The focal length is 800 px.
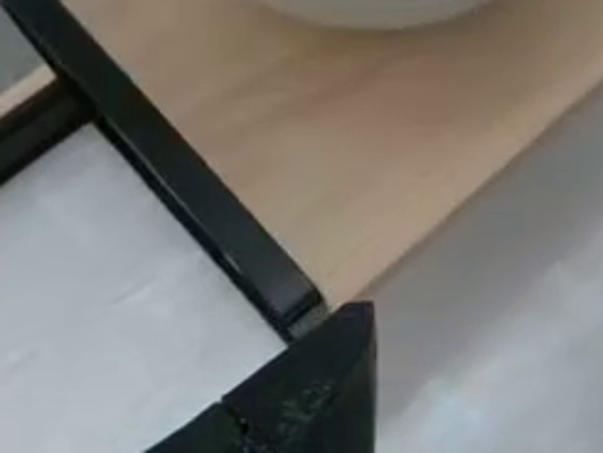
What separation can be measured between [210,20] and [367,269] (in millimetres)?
101

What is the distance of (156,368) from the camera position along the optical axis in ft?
1.37

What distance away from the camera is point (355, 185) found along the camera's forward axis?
248 mm

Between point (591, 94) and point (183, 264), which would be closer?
point (591, 94)

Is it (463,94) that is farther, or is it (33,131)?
(33,131)

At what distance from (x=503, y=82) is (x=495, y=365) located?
0.18m

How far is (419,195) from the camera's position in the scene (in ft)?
0.80

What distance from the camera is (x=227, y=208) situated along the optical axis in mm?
223

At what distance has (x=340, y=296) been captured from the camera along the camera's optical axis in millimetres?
237

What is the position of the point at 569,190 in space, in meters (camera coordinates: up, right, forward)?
(0.019, 0.141, 0.404)

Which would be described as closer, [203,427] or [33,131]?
[203,427]

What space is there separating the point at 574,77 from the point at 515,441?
197 mm

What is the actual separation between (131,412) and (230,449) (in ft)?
1.18

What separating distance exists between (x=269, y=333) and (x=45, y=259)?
0.12 metres

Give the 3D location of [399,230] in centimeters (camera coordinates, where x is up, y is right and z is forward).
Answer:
(-0.1, 3.1, 24.2)

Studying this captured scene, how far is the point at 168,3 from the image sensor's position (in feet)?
0.91

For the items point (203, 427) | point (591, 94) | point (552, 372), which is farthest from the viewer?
point (552, 372)

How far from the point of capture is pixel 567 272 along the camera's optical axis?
15.42 inches

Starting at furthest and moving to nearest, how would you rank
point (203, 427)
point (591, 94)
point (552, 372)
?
point (552, 372)
point (591, 94)
point (203, 427)

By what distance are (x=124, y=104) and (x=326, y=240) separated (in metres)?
0.07

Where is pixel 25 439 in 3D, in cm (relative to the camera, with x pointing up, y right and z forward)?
(-10.3, -13.2, 41.7)

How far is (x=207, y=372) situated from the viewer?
41.2 centimetres

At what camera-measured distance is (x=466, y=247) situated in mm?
406
